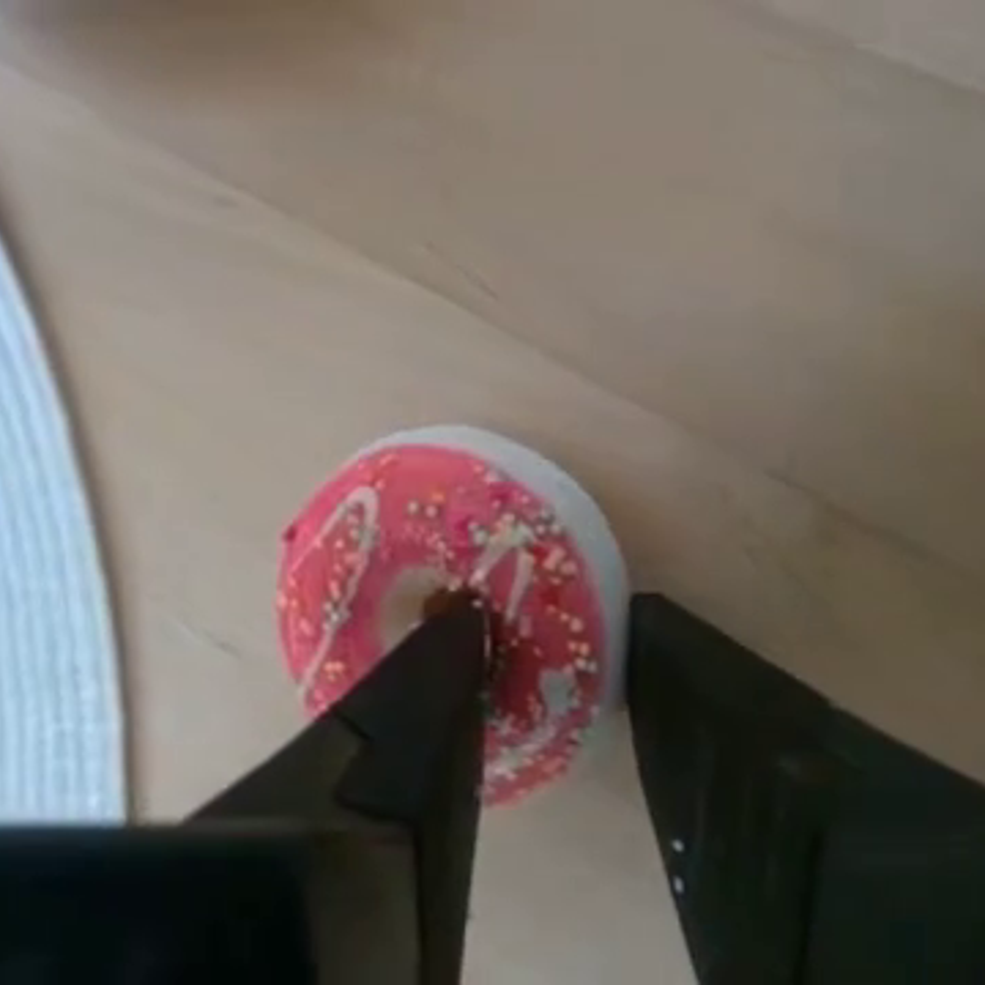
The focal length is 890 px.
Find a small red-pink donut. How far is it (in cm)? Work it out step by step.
Pixel: (444, 515)
Edges: (297, 520), (623, 683)
Span in the image = sqrt((623 - 297)**2 + (683 - 520)**2) = 364 px
Physical span ~ 4.6 cm
Depth = focal length * physical span / span in the image = 890 * 4.6 / 364 = 11.2 cm
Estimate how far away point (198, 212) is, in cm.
14.4
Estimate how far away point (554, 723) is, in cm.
10.3
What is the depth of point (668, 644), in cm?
9.3
